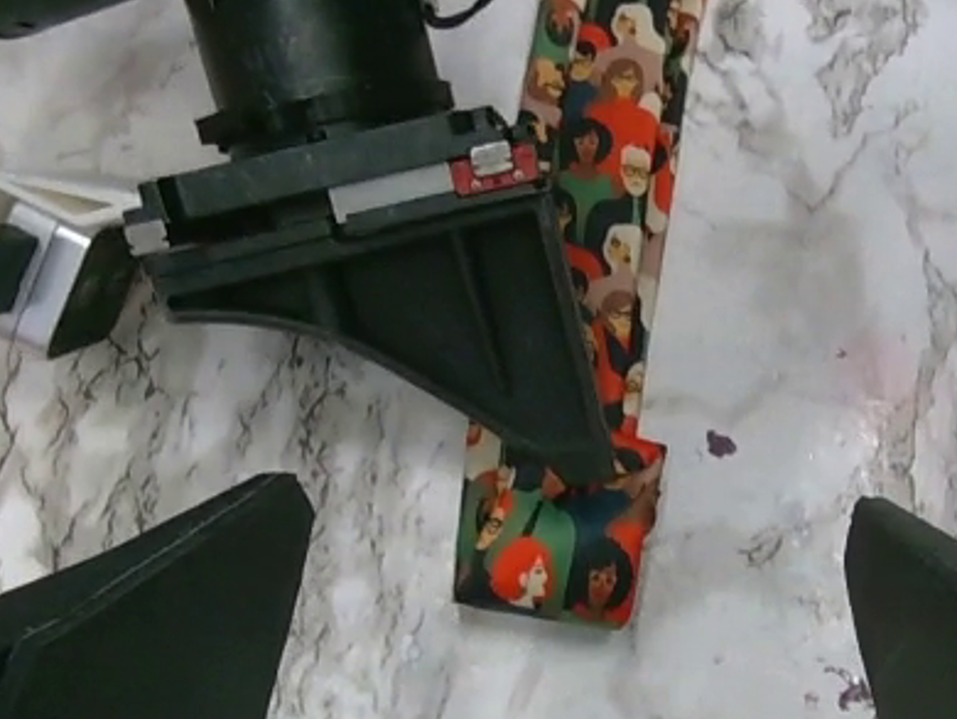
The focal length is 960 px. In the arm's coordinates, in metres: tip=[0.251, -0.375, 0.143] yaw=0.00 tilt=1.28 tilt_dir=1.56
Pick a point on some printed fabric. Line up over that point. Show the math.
Printed fabric: pixel (550, 548)
Where the gripper would land: (568, 648)
Error right in the image ≈ -0.005 m
Error up in the image ≈ 0.023 m
Image right, in the arm's axes = (cos(yaw), sin(yaw)) = (cos(0.00), sin(0.00)) = (1.000, 0.000)
Image up, in the arm's axes = (-sin(yaw), cos(yaw)) = (0.000, 1.000)
Move = error right × image right + error up × image up = -0.005 × (1.000, 0.000) + 0.023 × (0.000, 1.000) = (-0.005, 0.023) m
Target = tip + move = (0.251, -0.375) + (-0.005, 0.023) = (0.246, -0.352) m
Distance to move = √((-0.005)² + 0.023²) = 0.024 m
Already lined up (within 0.02 m)? 0.024 ≥ 0.02, so no
